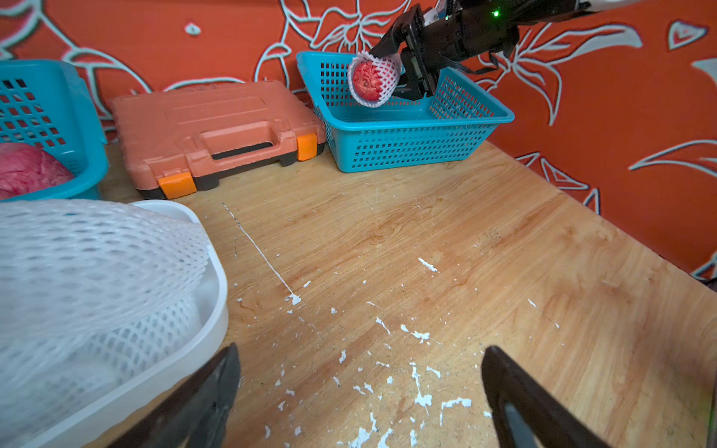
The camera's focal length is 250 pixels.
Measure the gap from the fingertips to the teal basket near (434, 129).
Close to 0.372 m.

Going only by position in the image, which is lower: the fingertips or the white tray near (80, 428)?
The white tray near (80, 428) is lower in the image.

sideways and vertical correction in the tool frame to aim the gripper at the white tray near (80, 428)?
Go 0.172 m left and 0.089 m down.

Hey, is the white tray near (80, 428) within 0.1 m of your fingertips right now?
No.

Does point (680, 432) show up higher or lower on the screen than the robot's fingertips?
In the picture, point (680, 432) appears lower than the robot's fingertips.

